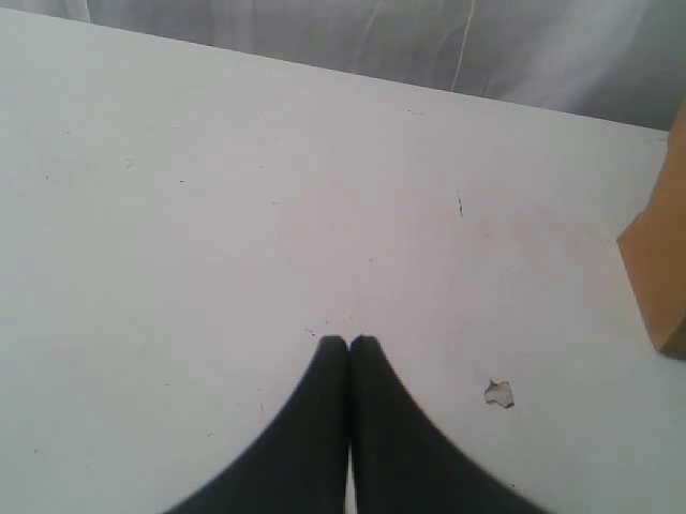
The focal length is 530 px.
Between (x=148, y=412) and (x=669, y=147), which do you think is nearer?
(x=148, y=412)

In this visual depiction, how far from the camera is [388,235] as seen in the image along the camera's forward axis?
0.484 meters

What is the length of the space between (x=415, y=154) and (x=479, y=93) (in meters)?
0.276

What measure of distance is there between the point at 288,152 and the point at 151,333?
26.4 cm

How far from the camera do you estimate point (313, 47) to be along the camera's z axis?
31.88 inches

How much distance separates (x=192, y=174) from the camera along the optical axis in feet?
1.681

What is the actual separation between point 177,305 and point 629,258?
0.401 meters

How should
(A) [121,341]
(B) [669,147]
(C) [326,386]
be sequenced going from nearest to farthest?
1. (C) [326,386]
2. (A) [121,341]
3. (B) [669,147]

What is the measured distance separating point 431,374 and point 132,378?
0.656 feet

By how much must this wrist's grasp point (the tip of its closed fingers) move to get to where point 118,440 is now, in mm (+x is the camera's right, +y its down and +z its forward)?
(-130, 88, 189)

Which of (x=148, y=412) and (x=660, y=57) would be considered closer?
(x=148, y=412)

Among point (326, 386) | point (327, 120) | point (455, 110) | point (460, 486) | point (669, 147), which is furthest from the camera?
point (455, 110)

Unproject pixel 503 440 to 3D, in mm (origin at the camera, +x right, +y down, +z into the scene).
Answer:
(105, 134, 343)

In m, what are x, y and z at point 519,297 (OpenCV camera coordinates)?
(0.150, 0.054, 0.447)

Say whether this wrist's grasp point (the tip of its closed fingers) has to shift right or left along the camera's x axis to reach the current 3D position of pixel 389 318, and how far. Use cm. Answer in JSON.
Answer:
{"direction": "right", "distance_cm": 3.6}

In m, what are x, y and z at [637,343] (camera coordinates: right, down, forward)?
(0.237, 0.088, 0.428)

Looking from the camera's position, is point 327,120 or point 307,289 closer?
point 307,289

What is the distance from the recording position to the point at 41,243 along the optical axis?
41.5 cm

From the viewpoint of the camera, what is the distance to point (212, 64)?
0.703 m

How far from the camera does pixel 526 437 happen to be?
0.348m

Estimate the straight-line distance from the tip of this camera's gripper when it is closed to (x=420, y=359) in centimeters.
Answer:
27.5

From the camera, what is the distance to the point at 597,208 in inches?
22.43

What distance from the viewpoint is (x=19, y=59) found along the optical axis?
2.094 feet

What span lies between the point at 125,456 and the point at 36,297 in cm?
14.4

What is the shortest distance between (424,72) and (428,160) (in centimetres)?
26.5

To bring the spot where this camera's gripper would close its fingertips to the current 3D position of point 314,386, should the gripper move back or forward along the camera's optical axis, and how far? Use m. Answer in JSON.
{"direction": "back", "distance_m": 0.028}

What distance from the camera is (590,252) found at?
1.670 feet
